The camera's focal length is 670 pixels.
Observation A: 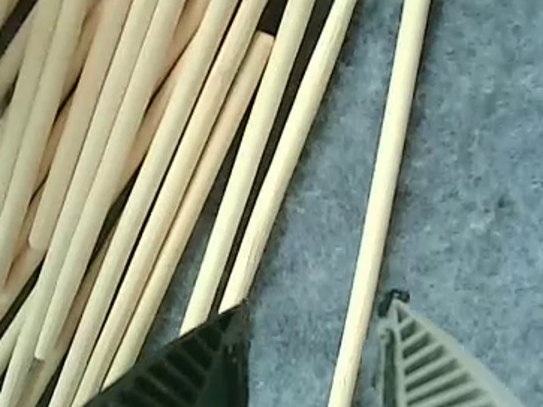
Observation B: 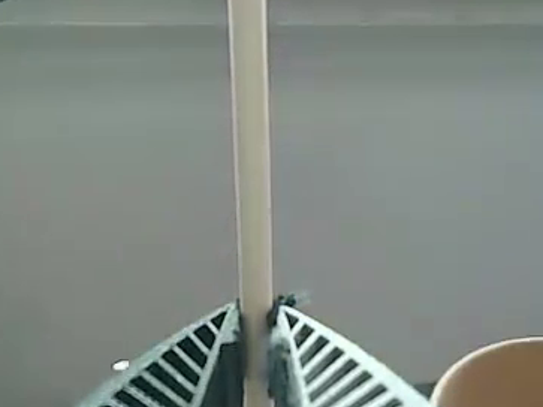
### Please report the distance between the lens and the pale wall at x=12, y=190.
~35.8 cm

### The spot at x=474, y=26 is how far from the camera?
~35.8 cm

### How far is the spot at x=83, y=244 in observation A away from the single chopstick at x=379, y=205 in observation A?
~7.5 cm

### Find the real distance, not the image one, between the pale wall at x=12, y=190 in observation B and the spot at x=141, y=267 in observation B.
~8.2 cm

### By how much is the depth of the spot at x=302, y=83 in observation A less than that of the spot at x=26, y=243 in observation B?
21.5 cm

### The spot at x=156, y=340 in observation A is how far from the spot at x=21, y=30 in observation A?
~8.7 cm

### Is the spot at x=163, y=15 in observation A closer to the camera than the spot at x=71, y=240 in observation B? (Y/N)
Y

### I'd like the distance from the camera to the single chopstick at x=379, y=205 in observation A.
~15.9 cm

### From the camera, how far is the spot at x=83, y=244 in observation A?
~17.2 cm

